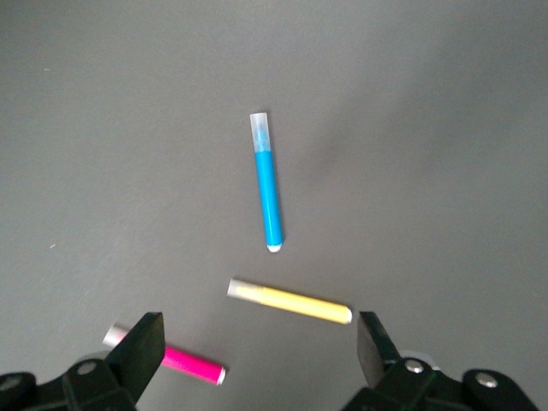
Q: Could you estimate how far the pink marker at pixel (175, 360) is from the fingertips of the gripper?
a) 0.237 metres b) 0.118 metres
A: a
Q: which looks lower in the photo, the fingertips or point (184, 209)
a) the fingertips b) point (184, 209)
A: a
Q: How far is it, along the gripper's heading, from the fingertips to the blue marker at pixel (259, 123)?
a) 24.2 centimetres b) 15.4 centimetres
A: b
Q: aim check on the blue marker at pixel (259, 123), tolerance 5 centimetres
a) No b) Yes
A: a
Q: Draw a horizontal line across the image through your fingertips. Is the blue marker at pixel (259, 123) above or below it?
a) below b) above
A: b
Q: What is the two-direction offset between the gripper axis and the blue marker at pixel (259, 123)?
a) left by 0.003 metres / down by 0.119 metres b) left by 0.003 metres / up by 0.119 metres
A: b
